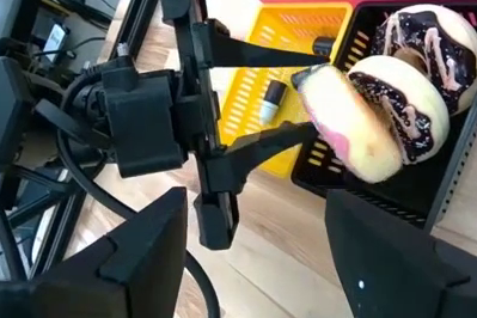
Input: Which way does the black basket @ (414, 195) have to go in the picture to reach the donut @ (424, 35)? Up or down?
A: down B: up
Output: B
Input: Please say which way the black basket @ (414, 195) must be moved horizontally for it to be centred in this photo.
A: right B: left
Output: B
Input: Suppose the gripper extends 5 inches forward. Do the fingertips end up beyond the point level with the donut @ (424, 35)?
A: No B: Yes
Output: A
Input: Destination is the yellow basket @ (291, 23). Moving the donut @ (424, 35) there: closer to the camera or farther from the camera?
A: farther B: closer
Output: A
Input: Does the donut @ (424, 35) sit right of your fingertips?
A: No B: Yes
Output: B
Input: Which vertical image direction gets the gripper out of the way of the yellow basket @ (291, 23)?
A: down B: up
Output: A
